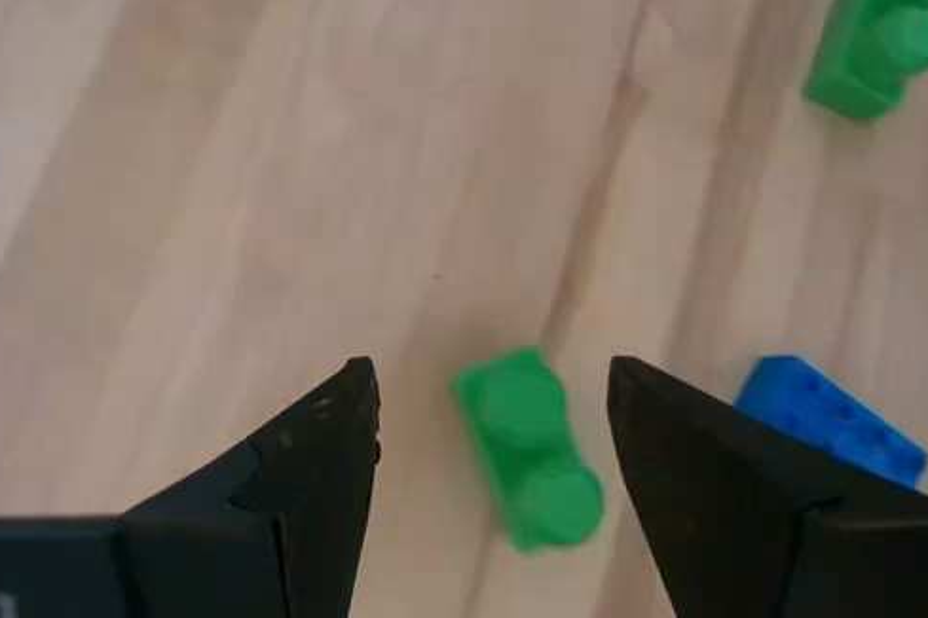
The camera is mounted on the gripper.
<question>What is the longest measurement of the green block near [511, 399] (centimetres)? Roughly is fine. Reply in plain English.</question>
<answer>Around 6 cm long.</answer>
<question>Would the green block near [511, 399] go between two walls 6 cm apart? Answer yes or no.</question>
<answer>Yes</answer>
